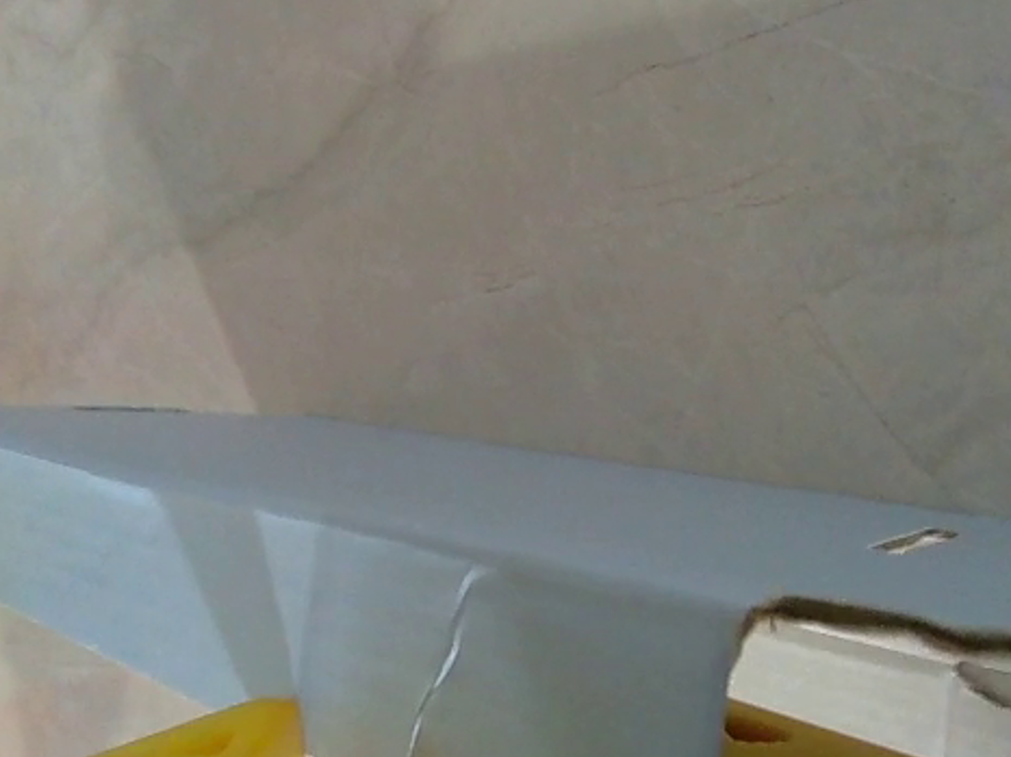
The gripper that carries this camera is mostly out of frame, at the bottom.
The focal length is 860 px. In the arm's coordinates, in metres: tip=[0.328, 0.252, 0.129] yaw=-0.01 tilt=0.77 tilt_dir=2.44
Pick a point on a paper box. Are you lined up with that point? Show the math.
Paper box: pixel (500, 627)
Where the gripper would land if lowered vertically: (476, 740)
Gap right in the image ≈ 0.011 m
Gap up in the image ≈ 0.016 m
Image right, in the arm's axes = (cos(yaw), sin(yaw)) = (cos(-0.01), sin(-0.01)) = (1.000, -0.010)
Image up, in the arm's axes = (-sin(yaw), cos(yaw)) = (0.010, 1.000)
Move = gap right × image right + gap up × image up = 0.011 × (1.000, -0.010) + 0.016 × (0.010, 1.000) = (0.011, 0.016) m
New position = tip + move = (0.328, 0.252) + (0.011, 0.016) = (0.339, 0.268) m
Distance to move = √(0.011² + 0.016²) = 0.019 m
Lined up (within 0.02 m)? 0.019 < 0.02, so yes
